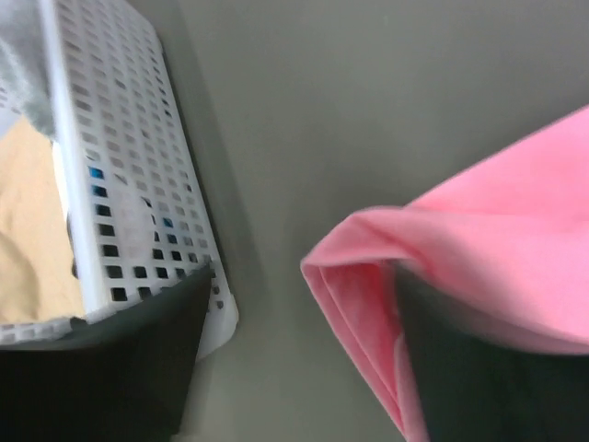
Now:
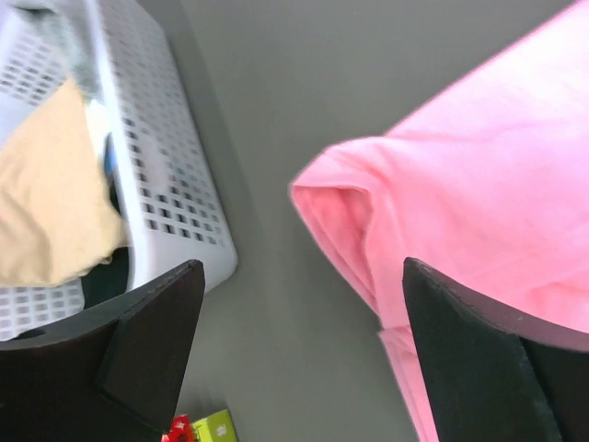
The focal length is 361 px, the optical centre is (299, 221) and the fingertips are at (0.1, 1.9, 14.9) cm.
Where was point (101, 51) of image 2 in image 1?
[60, 79]
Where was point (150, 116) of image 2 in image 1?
[129, 154]
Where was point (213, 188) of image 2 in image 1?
[209, 230]
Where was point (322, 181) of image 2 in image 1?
[338, 258]
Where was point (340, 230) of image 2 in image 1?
[361, 314]
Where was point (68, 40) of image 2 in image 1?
[14, 70]
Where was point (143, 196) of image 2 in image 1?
[110, 278]
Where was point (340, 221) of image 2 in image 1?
[362, 301]
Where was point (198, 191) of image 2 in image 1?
[190, 242]
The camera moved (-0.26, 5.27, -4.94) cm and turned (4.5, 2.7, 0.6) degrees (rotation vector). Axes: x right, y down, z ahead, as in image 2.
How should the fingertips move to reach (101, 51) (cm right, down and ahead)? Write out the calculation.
Same point in image 1: (60, 79)
Lens distortion: small
Corrected for the turn = (60, 79) rotated by (-4.5, -2.7, -0.6) degrees = (40, 109)
Parallax in x = 40 − 101 = -61 px
Pixels from centre = 40 − 299 = -259 px
Depth = (focal length × move right − pixels from centre × move ahead) ÷ parallax = (361 × (-0.26) − (-259) × (-4.94)) ÷ (-61) = (-93.86 − 1279.46) ÷ (-61) = -1373.32 ÷ (-61) = 22.5 cm
Right of the camera ≈ -12.5 cm
Down from the camera ≈ -10.8 cm
Offset = (right, down, depth) − fingertips = (-12.5, -10.8, 22.5) − (0.1, 1.9, 14.9) = (-12.6, -12.7, 7.6) cm
Is that point where the fingertips would close? no
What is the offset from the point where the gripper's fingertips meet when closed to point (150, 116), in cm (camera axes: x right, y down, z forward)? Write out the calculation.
Same point in image 1: (129, 154)
Lens distortion: small
Corrected for the turn = (129, 154) rotated by (-4.5, -2.7, -0.6) degrees = (109, 184)
Parallax in y = 184 − 116 = 68 px
Pixels from centre = 184 − 221 = -37 px
Depth = (focal length × move down − pixels from centre × move ahead) ÷ parallax = (361 × 5.27 − (-37) × (-4.94)) ÷ 68 = (1902.47 − 182.78) ÷ 68 = 1719.69 ÷ 68 = 25.3 cm
Right of the camera = (x − centre x) × depth ÷ focal length = (150 − 299) × 25.3 ÷ 361 = -10.4 cm
Down from the camera = (y − centre y) × depth ÷ focal length = (116 − 221) × 25.3 ÷ 361 = -7.4 cm
Offset = (right, down, depth) − fingertips = (-10.4, -7.4, 25.3) − (0.1, 1.9, 14.9) = (-10.5, -9.3, 10.4) cm
Is that point where the fingertips would close? no
